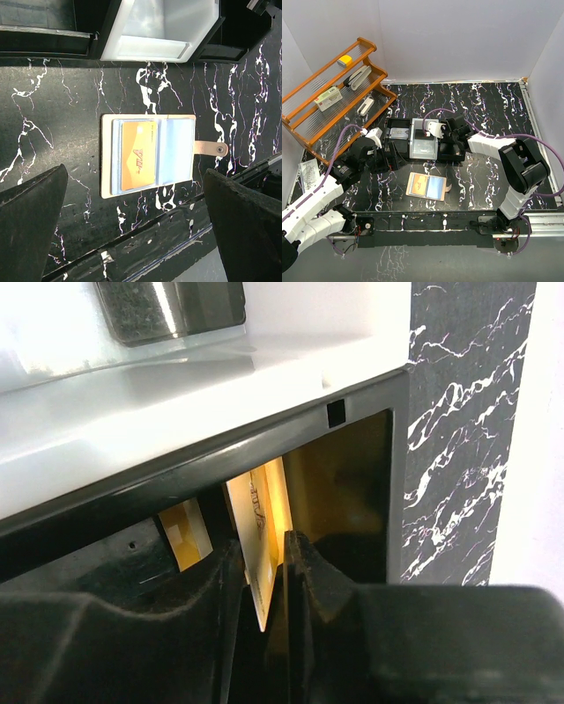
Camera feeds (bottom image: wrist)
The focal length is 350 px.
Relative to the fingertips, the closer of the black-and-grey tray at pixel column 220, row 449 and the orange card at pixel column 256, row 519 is the orange card.
